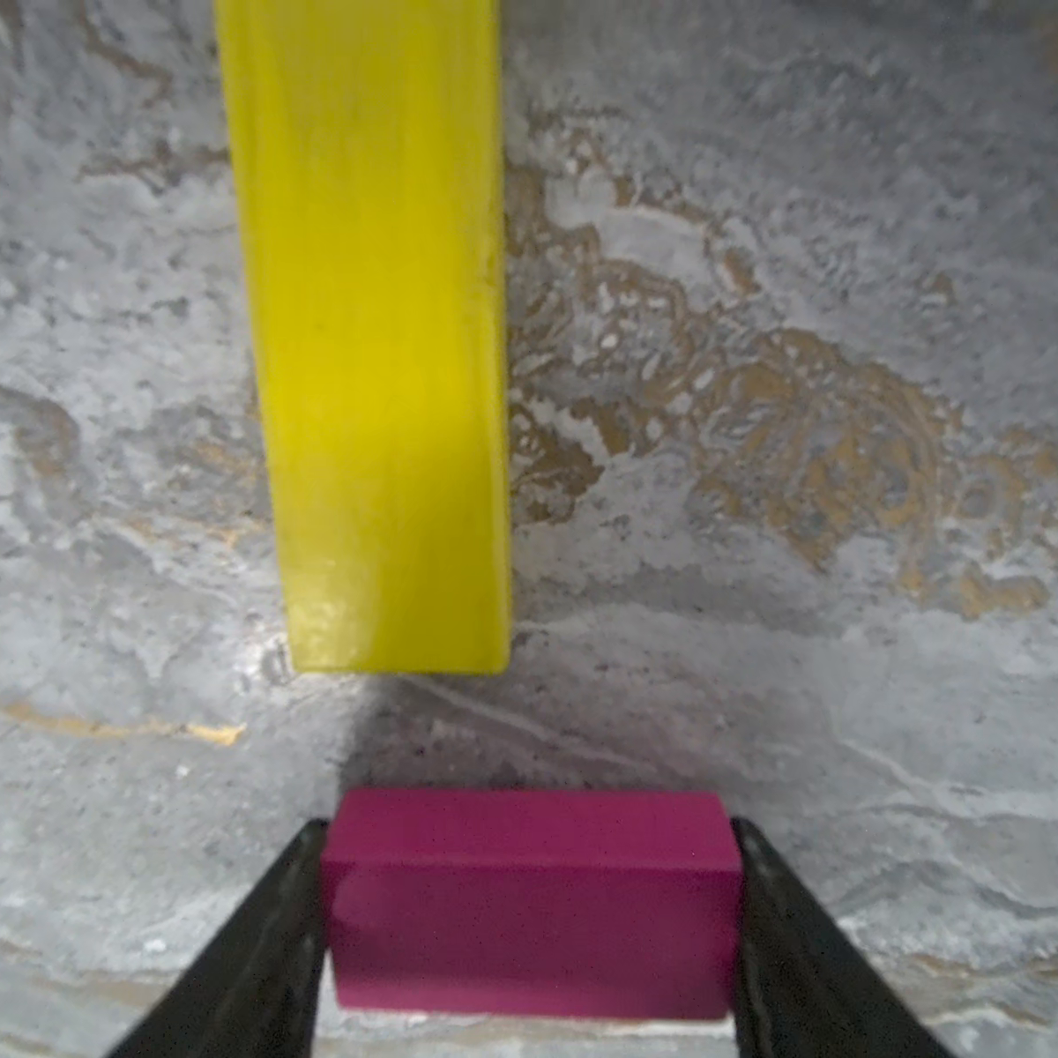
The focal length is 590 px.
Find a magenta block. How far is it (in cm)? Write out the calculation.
Pixel: (510, 901)
Endpoints: (326, 901), (739, 907)
Span in the image = sqrt((739 - 326)**2 + (907 - 901)**2) = 413 px
True span ~ 5.8 cm
Depth = focal length * true span / span in the image = 590 * 5.8 / 413 = 8.3 cm
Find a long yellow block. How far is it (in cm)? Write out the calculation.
Pixel: (362, 85)
Endpoints: (255, 338), (502, 331)
Span in the image = sqrt((502 - 255)**2 + (338 - 331)**2) = 247 px
True span ~ 2.9 cm
Depth = focal length * true span / span in the image = 590 * 2.9 / 247 = 6.9 cm
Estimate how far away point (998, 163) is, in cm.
7.6
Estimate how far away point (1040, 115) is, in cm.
7.5
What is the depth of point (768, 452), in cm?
8.5
